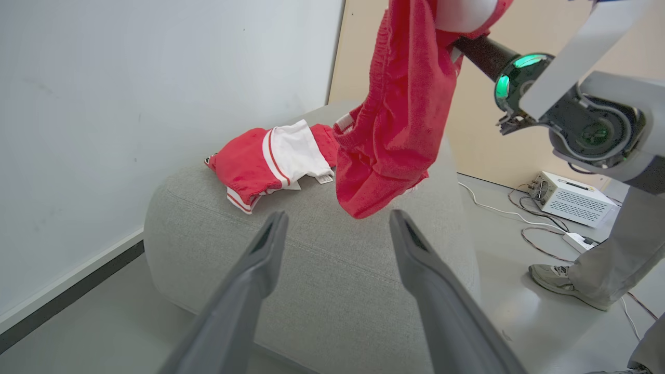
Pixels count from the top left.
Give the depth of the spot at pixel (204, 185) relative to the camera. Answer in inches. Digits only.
15.8
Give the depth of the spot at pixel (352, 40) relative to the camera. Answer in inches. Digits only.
57.0
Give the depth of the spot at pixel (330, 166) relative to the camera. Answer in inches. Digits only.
18.0
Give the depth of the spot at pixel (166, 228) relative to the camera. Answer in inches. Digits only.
15.3
